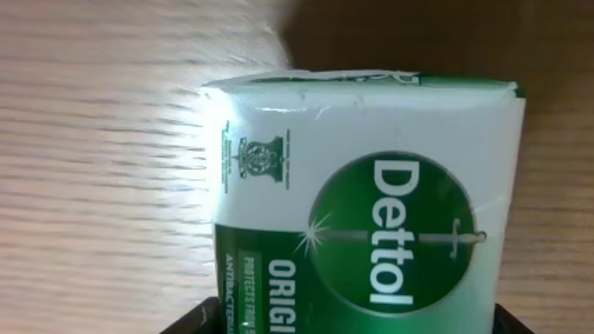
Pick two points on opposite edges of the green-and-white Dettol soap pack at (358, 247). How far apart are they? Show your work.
Actual size ≈ 4.6 cm
Opposite edges: (215, 247), (500, 247)
Size in pixels = 500 - 215 = 285 px
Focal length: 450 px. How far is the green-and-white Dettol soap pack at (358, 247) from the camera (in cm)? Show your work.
Distance from the camera = focal length · actual size / size in pixels = 450 · 4.6 / 285 = 7.3 cm
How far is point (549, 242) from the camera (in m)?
0.128
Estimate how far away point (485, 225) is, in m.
0.069
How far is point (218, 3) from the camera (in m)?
0.103
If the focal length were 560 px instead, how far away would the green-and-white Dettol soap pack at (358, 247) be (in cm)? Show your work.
Distance from the camera = focal length · actual size / size in pixels = 560 · 4.6 / 285 = 9.0 cm
